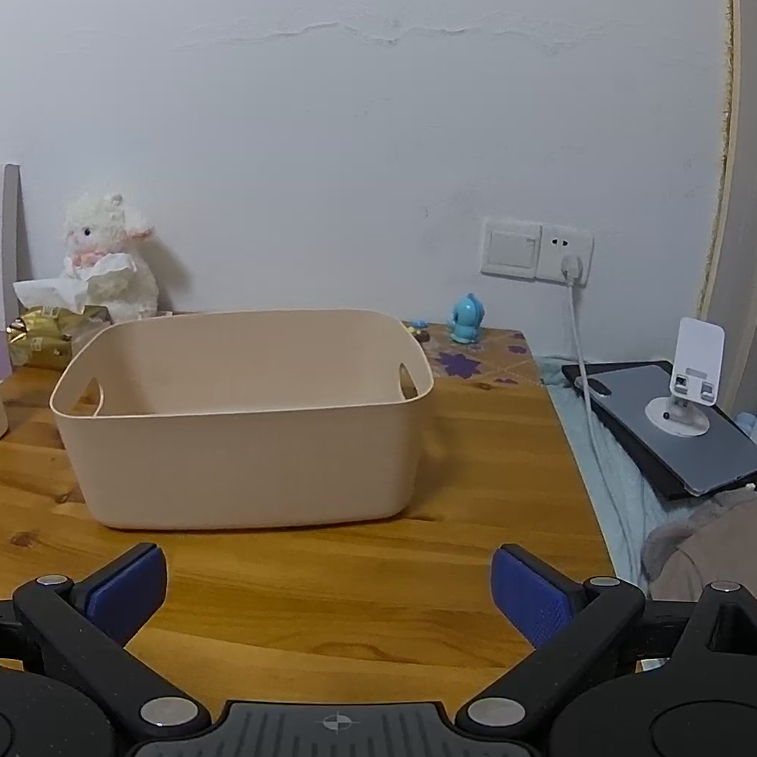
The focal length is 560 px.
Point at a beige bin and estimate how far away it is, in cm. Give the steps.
Position in the image: (267, 418)
Edges: (58, 426), (423, 413)
Span in the image = sqrt((423 - 58)^2 + (426 - 413)^2) = 365 px
Real span ≈ 26.2 cm
Depth = focal length * real span / span in the image = 560 * 26.2 / 365 = 40.2 cm
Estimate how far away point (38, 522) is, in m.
0.436
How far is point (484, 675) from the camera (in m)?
0.318
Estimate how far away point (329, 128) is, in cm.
72.2
